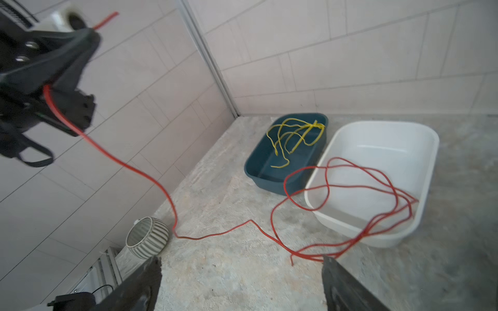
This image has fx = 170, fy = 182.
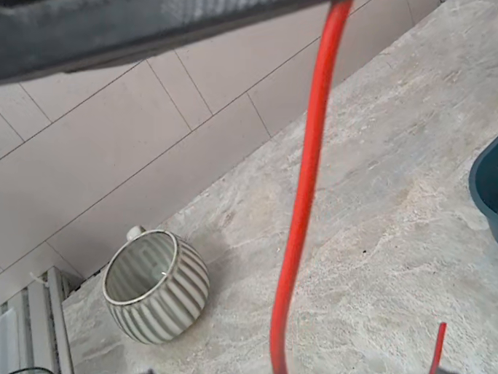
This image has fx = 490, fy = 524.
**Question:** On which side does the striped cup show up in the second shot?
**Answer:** Left.

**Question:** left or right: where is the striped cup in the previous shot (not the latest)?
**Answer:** Left.

